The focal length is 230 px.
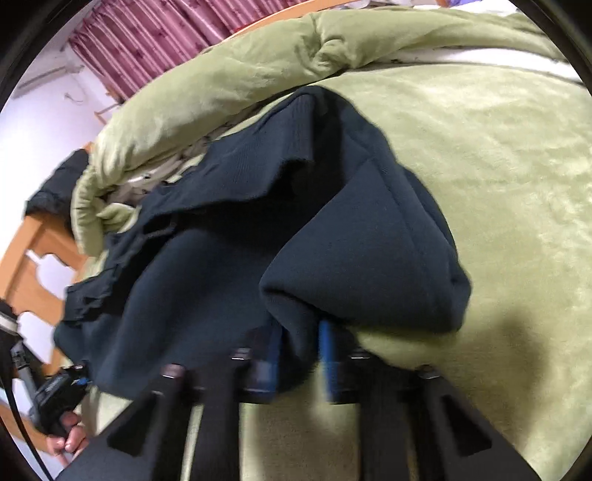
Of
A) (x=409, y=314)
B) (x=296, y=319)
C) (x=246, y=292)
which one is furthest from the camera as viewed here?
(x=246, y=292)

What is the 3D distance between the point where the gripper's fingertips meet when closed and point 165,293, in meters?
0.097

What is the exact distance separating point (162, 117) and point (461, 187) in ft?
1.707

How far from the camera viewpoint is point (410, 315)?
0.284 feet

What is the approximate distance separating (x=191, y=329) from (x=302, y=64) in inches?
18.89

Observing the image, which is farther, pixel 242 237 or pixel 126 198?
pixel 126 198

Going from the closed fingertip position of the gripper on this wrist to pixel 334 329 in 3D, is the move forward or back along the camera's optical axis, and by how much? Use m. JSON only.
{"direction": "back", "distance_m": 0.026}

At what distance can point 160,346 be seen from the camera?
5.19 inches

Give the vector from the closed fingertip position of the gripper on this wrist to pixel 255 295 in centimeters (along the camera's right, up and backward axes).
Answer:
(-2.8, 1.1, -0.4)

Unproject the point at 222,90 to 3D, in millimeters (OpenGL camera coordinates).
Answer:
(-154, 318, -344)

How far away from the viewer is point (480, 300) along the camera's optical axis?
0.076 m

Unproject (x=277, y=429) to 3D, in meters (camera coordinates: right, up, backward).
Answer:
(-0.011, -0.084, -0.085)

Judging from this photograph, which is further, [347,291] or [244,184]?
[244,184]

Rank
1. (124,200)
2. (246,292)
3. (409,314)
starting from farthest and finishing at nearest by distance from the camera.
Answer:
(124,200) > (246,292) > (409,314)

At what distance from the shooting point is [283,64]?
0.335 metres

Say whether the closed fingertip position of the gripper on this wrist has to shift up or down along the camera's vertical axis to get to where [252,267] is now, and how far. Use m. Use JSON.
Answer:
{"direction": "up", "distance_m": 0.027}

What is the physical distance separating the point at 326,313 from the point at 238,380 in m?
0.057

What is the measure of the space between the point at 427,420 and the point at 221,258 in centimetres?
14.2

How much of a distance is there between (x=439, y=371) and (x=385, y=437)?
3.9 centimetres

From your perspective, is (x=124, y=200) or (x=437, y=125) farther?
(x=124, y=200)

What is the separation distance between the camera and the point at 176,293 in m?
0.140

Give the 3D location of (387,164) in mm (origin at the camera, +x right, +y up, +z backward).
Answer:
(48, 49, -115)

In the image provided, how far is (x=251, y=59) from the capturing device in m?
0.333

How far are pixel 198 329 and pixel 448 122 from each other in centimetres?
26.0

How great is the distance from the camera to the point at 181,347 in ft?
0.427

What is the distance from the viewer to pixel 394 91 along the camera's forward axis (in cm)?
21.8

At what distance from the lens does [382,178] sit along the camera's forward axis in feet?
0.371
